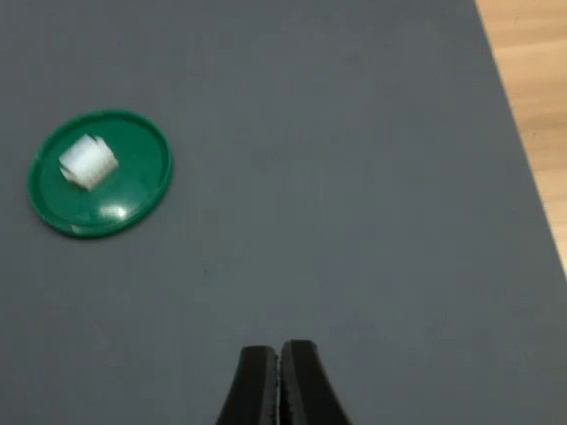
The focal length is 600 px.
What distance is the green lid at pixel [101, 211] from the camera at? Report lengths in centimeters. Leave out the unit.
35.7
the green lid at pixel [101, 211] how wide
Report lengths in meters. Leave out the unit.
0.087
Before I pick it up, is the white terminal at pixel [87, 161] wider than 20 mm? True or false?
True
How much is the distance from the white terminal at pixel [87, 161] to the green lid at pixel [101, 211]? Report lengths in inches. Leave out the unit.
1.2
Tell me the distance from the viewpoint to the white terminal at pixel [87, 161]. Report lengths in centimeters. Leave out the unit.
35.8
